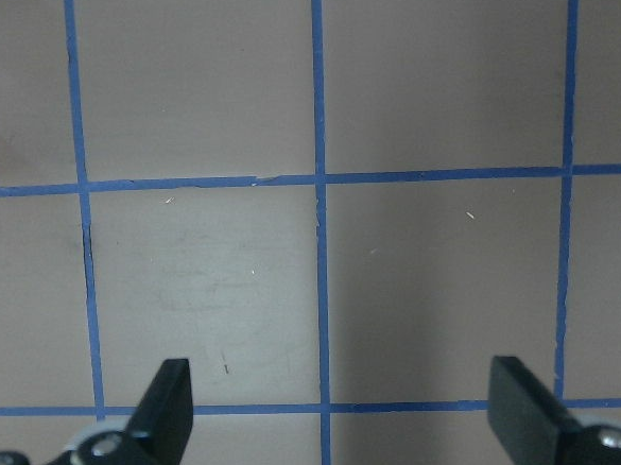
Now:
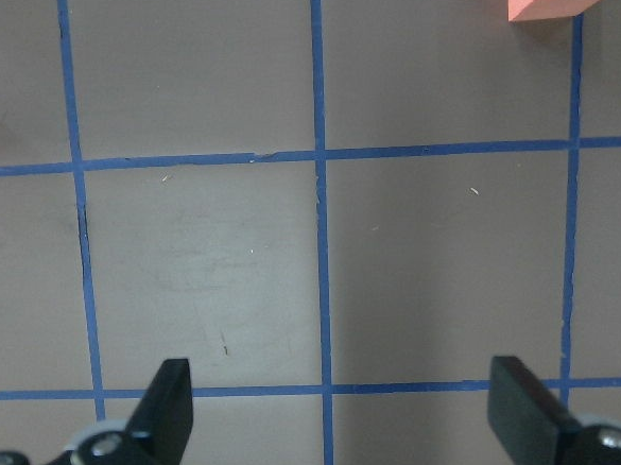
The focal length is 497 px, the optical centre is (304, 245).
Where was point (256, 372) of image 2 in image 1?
[255, 390]
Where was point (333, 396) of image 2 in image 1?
[331, 415]
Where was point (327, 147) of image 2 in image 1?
[327, 171]
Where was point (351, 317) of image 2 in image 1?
[350, 338]
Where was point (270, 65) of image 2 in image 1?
[272, 92]
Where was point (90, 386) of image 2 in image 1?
[92, 403]
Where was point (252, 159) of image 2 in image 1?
[253, 183]
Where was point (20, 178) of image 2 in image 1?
[26, 199]
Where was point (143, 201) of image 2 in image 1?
[147, 222]
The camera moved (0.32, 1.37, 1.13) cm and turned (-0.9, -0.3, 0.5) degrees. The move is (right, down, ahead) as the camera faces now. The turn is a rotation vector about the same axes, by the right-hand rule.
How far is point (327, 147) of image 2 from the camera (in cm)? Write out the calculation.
Same point in image 1: (327, 171)
Lens distortion: small
With the camera's turn undone = (327, 171) rotated by (0.9, 0.3, -0.5) degrees = (329, 163)
Disparity in y = 163 - 147 = 16 px
Pixels from centre = 163 - 245 = -82 px
Depth = (focal length × move down - pixels from centre × move ahead) / disparity = (497 × 1.37 - (-82) × 1.13) / 16 = (680.89 - (-92.66)) / 16 = 773.55 / 16 = 48.3 cm
